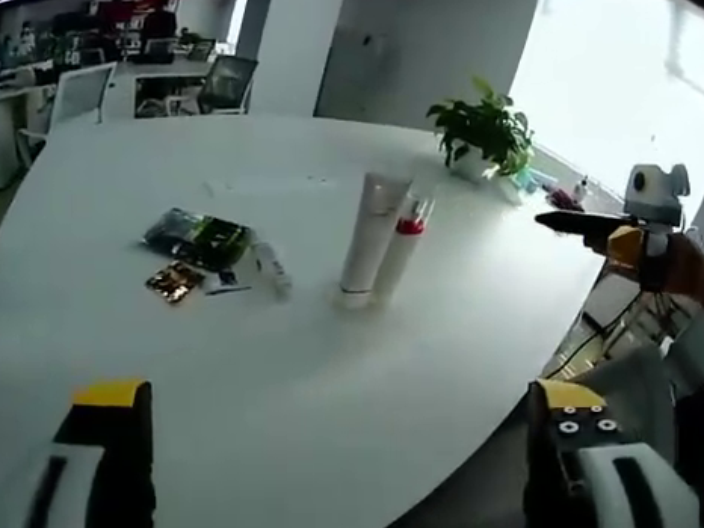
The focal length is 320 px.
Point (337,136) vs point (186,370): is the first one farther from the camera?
Yes.
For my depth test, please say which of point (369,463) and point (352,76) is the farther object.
Point (352,76).
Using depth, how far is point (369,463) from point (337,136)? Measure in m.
1.028 metres.
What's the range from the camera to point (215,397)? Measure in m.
0.271 metres.
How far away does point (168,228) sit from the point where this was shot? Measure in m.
0.438 metres.
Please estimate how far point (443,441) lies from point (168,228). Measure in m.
0.477 metres.
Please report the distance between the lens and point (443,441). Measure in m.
0.293 metres.
